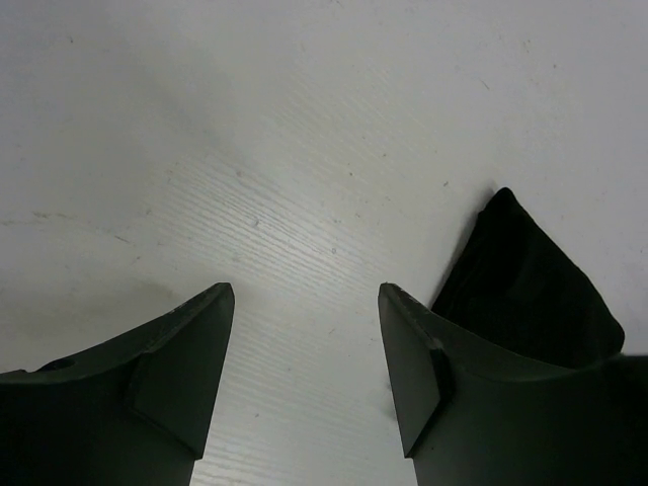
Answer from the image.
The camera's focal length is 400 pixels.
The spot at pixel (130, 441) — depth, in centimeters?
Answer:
7.1 centimeters
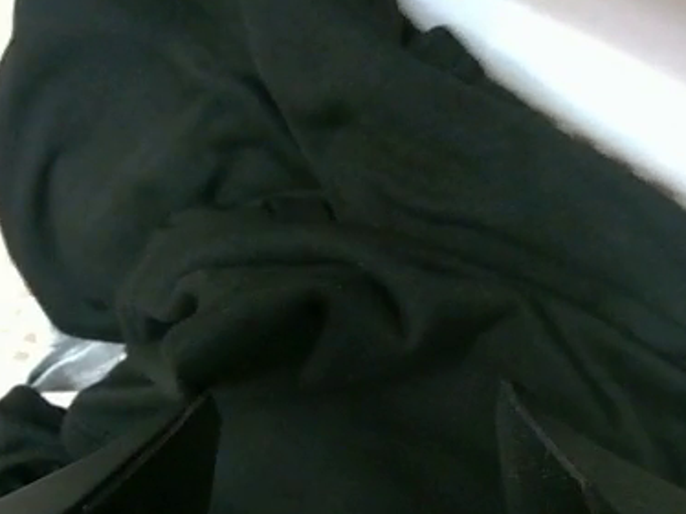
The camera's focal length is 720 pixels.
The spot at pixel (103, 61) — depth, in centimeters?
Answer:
22.9 centimeters
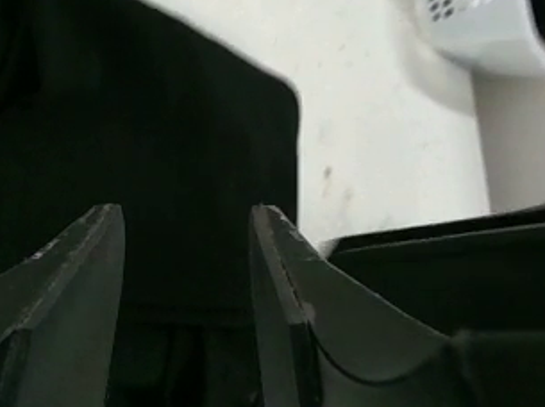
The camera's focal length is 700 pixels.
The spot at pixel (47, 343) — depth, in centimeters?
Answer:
8.9 centimeters
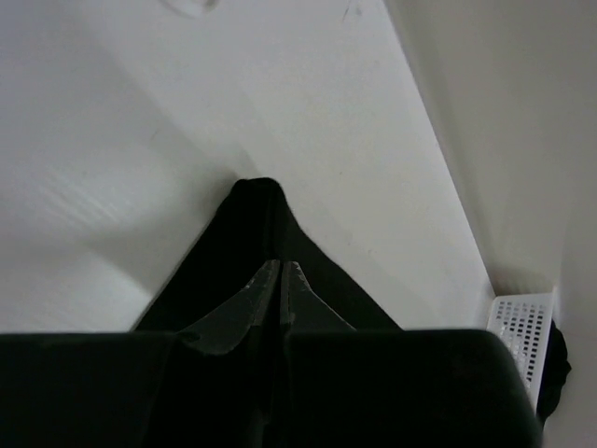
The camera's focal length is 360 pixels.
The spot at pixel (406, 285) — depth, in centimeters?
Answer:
43.3 centimeters
